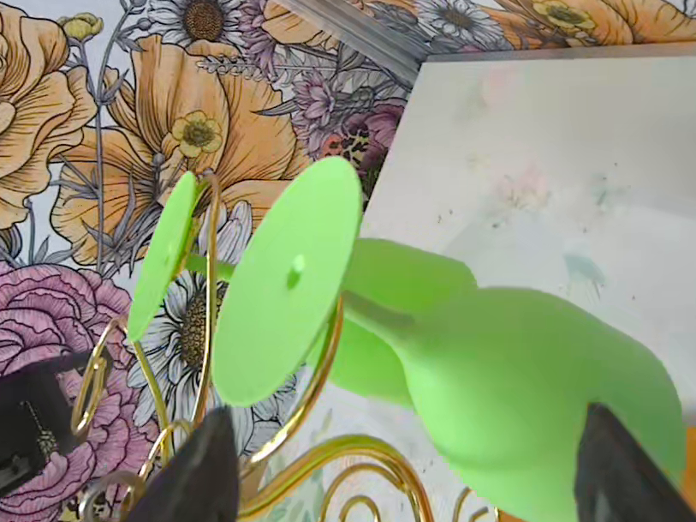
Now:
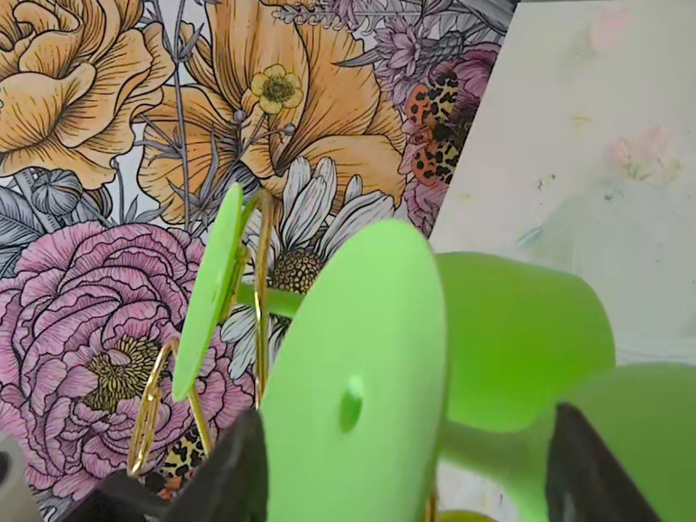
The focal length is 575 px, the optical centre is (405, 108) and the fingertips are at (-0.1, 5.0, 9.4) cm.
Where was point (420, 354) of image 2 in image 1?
[345, 241]
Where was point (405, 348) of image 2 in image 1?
[336, 237]
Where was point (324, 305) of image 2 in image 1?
[276, 215]
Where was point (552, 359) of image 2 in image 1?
[432, 287]
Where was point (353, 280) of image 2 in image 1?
[301, 200]
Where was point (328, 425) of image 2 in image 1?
[278, 285]
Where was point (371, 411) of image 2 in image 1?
[308, 276]
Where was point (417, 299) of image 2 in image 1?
[347, 207]
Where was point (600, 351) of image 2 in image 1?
[467, 284]
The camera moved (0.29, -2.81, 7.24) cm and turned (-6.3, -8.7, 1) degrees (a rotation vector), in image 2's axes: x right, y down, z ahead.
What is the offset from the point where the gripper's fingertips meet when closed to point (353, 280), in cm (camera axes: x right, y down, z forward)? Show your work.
In image 1: (301, 200)
Lens distortion: small
Without the rotation = (301, 200) rotated by (6.3, 8.7, -1) degrees = (391, 136)
Parallax in y = 136 − 280 = -144 px
Pixels from centre = 136 − 108 = 28 px
Depth = (focal length × move down − pixels from centre × move ahead) ÷ parallax = (575 × (-2.81) − 28 × 7.24) ÷ (-144) = (-1615.75 − 202.72) ÷ (-144) = -1818.47 ÷ (-144) = 12.6 cm
Right of the camera ≈ -1.1 cm
Down from the camera ≈ 3.5 cm
Offset = (right, down, depth) − fingertips = (-1.1, 3.5, 12.6) − (-0.1, 5.0, 9.4) = (-1.0, -1.5, 3.2) cm
Between the fingers? no
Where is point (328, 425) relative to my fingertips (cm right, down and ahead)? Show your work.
In image 1: (278, 285)
Lens distortion: small
Without the rotation = (278, 285) rotated by (6.3, 8.7, -1) degrees = (372, 216)
Parallax in y = 216 − 425 = -209 px
Pixels from centre = 216 − 108 = 108 px
Depth = (focal length × move down − pixels from centre × move ahead) ÷ parallax = (575 × (-2.81) − 108 × 7.24) ÷ (-209) = (-1615.75 − 781.92) ÷ (-209) = -2397.67 ÷ (-209) = 11.5 cm
Right of the camera ≈ -1.5 cm
Down from the camera ≈ 5.9 cm
Offset = (right, down, depth) − fingertips = (-1.5, 5.9, 11.5) − (-0.1, 5.0, 9.4) = (-1.4, 0.9, 2.1) cm
Between the fingers? maybe
